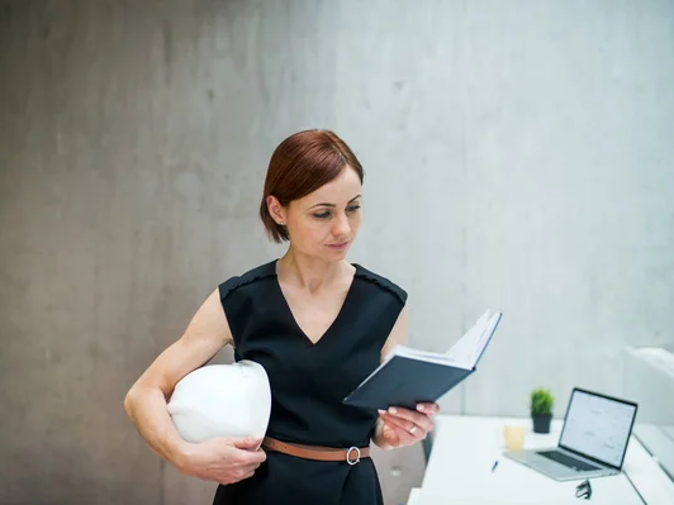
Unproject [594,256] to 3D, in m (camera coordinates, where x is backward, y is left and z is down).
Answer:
(-3.05, -1.00, 0.01)

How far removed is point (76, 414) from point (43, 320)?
433mm

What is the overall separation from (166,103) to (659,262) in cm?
209

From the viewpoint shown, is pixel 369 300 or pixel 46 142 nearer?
pixel 369 300

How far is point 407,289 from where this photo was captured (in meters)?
3.17

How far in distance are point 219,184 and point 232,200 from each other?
0.09 m

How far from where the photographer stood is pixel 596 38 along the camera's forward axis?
120 inches

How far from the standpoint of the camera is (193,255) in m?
3.32

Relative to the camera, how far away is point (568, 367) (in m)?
3.09

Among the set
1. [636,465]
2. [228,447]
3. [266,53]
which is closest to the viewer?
[228,447]

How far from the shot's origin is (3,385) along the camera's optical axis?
347cm

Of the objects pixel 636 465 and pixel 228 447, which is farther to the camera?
pixel 636 465

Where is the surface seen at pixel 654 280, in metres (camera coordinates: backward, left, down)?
(-3.02, -1.22, 0.11)

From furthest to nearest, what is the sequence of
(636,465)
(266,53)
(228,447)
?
(266,53) > (636,465) > (228,447)

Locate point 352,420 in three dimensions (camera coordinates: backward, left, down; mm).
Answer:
(-1903, -38, 408)

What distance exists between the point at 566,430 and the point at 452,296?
68 centimetres

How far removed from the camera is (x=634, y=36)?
3014mm

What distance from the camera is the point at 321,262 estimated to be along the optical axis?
1993 mm

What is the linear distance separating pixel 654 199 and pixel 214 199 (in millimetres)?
1751

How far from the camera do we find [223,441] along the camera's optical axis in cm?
177

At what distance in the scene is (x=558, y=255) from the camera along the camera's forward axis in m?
3.07

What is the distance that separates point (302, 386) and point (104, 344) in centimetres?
177

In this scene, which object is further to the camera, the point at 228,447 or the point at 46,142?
the point at 46,142
